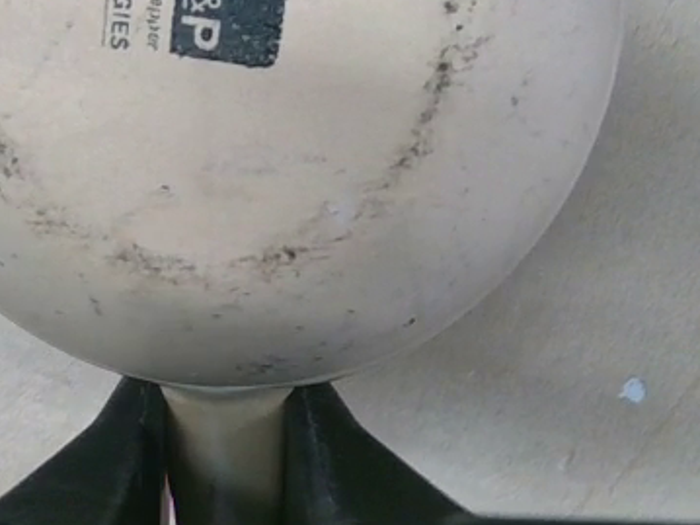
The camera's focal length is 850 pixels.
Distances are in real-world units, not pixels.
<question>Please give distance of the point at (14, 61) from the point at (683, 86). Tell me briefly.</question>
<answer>Around 13.5 centimeters.</answer>
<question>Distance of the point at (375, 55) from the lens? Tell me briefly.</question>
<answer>Looks like 8.4 centimeters.</answer>
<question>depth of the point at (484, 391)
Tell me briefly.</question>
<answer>Approximately 18.8 centimeters.</answer>
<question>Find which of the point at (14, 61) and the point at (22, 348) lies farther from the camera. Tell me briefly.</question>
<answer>The point at (22, 348).</answer>
